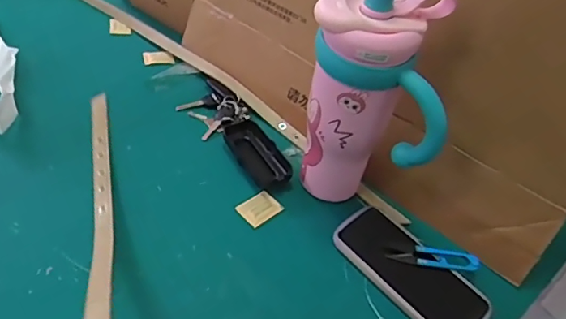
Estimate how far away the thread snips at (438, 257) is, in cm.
56.7
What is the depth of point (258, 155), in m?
0.652
